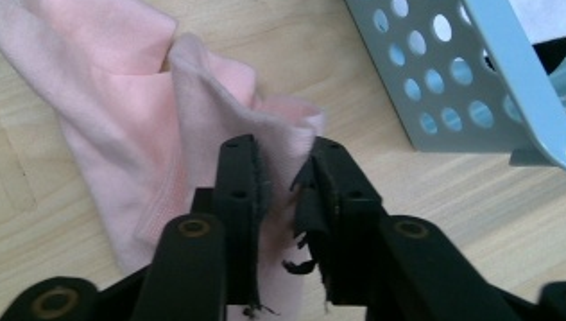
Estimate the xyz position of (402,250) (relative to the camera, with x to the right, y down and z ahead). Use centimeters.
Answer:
(2.0, 1.5, 6.9)

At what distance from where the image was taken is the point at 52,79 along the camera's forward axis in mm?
127

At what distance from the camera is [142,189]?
0.146m

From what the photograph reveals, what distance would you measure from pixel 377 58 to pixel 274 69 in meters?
0.045

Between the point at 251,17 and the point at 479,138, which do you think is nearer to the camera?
the point at 479,138

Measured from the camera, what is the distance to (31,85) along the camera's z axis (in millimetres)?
128

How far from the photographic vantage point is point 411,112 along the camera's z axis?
16.9 centimetres

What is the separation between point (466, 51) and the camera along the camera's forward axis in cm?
12.2

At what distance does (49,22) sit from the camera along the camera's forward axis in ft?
0.439

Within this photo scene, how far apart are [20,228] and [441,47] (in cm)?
17.2

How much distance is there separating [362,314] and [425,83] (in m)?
0.103

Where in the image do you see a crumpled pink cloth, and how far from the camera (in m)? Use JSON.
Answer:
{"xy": [108, 85], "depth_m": 0.144}

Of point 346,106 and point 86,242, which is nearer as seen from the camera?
point 86,242

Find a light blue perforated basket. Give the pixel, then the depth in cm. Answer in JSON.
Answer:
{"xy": [495, 51], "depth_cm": 9.9}

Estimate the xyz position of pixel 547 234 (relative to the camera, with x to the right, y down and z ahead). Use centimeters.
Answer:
(12.5, 3.5, 19.8)

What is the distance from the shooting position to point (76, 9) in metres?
0.137

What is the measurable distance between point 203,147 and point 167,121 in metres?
0.030

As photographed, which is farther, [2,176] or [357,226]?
[2,176]

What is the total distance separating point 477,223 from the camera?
19.1 centimetres
